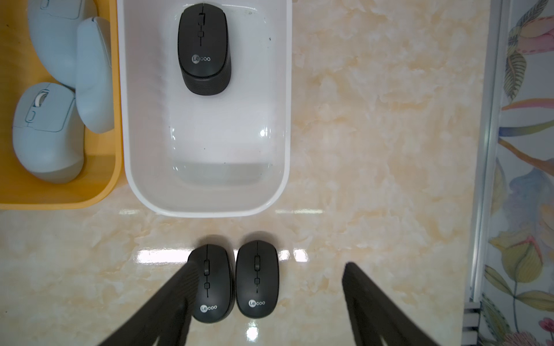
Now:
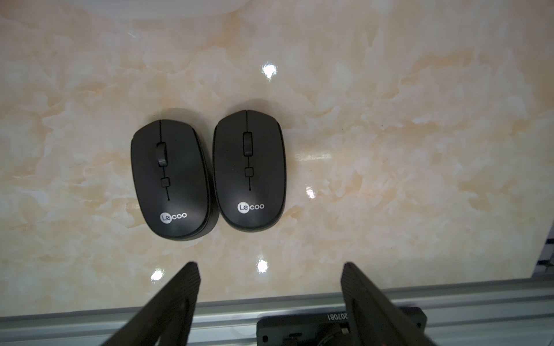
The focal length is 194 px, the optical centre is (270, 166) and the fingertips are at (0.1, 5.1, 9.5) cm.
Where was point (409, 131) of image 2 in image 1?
[355, 252]
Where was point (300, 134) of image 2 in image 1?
[288, 252]
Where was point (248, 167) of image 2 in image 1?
[256, 277]
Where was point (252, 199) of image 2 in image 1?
[258, 298]
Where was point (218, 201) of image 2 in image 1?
[237, 297]
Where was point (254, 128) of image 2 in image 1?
[261, 254]
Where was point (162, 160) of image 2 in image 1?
[206, 270]
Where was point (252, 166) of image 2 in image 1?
[259, 277]
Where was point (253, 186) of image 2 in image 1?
[259, 290]
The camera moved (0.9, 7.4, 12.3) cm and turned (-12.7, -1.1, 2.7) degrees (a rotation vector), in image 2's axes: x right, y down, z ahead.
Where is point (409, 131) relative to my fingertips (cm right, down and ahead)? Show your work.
Match in image 1: (355, 252)
Lens distortion: small, but non-square pixels can throw off triangulation
Depth by eye ≈ 17.2 cm
Right of the camera ≈ 12.4 cm
Down from the camera ≈ -2.9 cm
From the fingertips = (right, down, depth) − fingertips = (12.4, -2.9, 17.2) − (0.1, 5.1, 9.5) = (12.3, -8.0, 7.7) cm
Between the fingers? no
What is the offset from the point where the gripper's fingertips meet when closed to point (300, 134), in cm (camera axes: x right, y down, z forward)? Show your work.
Match in image 1: (288, 252)
Lens distortion: small, but non-square pixels can throw off triangulation
Depth by eye ≈ 16.8 cm
Right of the camera ≈ 2.6 cm
Down from the camera ≈ -2.6 cm
From the fingertips = (right, down, depth) − fingertips = (2.6, -2.6, 16.8) − (0.1, 5.1, 9.5) = (2.5, -7.7, 7.3) cm
Between the fingers? no
